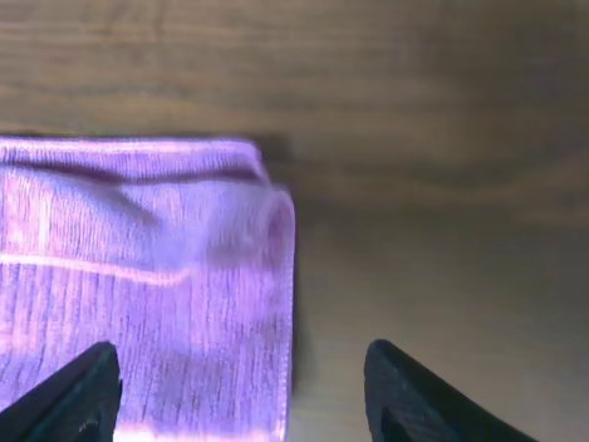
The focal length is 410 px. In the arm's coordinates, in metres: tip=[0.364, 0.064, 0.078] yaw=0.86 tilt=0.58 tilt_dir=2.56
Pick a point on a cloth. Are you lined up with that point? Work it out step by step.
Cloth: at (32, 249)
Where the gripper would land: (253, 333)
Gap right in the image ≈ -0.101 m
Gap up in the image ≈ 0.036 m
Image right, in the arm's axes = (cos(yaw), sin(yaw)) = (cos(0.86), sin(0.86)) = (0.652, 0.758)
Image up, in the arm's axes = (-sin(yaw), cos(yaw)) = (-0.758, 0.652)
Move = gap right × image right + gap up × image up = -0.101 × (0.652, 0.758) + 0.036 × (-0.758, 0.652) = (-0.093, -0.053) m
Target = tip + move = (0.364, 0.064) + (-0.093, -0.053) = (0.271, 0.011) m
Distance to move = √((-0.093)² + (-0.053)²) = 0.107 m
Lined up (within 0.02 m)? 0.107 ≥ 0.02, so no
